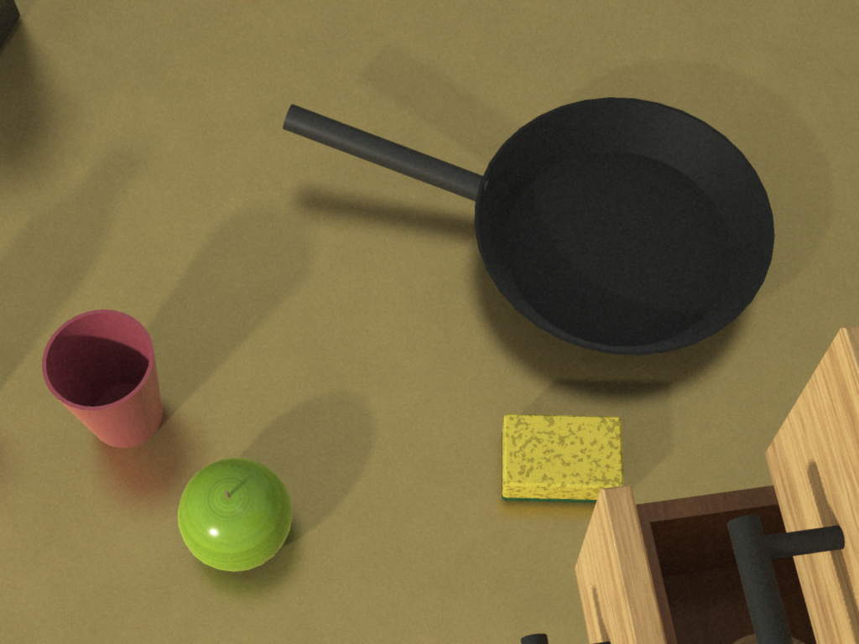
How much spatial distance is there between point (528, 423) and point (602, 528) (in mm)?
489

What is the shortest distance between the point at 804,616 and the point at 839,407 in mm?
212

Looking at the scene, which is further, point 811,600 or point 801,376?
point 801,376

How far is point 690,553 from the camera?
0.591 metres

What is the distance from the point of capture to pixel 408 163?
110.6 cm

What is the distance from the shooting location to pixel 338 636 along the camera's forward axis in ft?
3.239

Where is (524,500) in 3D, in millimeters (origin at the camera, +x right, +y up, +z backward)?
(72, -135, -1030)

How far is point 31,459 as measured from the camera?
1.049m

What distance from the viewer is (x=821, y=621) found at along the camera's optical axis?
0.476m

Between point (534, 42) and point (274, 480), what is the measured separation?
488 millimetres

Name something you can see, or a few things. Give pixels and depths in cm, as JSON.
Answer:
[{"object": "cup", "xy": [106, 375], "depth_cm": 105.6}, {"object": "pan", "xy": [604, 220], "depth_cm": 113.9}]

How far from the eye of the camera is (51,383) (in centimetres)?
97.0

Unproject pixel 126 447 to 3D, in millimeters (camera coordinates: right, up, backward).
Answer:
(-234, -97, -1052)

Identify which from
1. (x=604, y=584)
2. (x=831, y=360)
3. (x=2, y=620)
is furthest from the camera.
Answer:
(x=2, y=620)

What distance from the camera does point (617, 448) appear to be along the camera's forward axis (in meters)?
1.014

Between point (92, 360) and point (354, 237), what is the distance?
0.240m

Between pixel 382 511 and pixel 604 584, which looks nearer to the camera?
pixel 604 584

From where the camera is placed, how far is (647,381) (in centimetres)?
107.8
